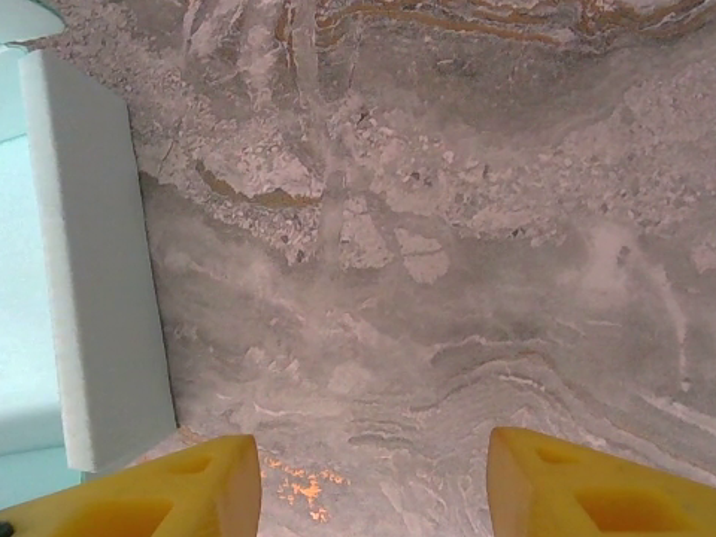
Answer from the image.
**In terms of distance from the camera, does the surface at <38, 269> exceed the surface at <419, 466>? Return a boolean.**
True

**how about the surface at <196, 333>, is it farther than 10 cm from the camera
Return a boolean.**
True

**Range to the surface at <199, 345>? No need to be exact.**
Roughly 17 cm

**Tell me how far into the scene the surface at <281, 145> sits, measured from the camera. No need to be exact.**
Roughly 17 cm

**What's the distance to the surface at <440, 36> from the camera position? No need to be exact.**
Roughly 16 cm

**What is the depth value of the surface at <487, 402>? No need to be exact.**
Roughly 15 cm

